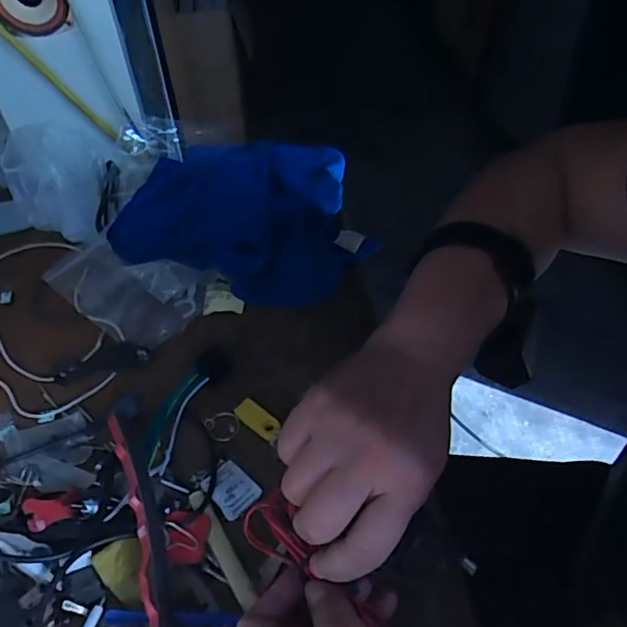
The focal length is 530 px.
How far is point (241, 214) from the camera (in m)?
0.534
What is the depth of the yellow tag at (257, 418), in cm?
40.5
